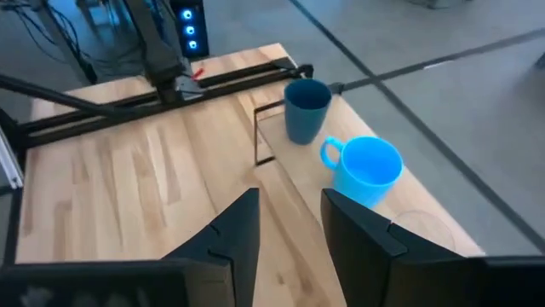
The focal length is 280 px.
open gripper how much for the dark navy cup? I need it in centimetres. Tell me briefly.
Looks like 6.6cm.

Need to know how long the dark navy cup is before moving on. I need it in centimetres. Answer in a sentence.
I make the dark navy cup about 11.2cm.

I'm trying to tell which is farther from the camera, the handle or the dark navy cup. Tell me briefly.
Looks like the dark navy cup.

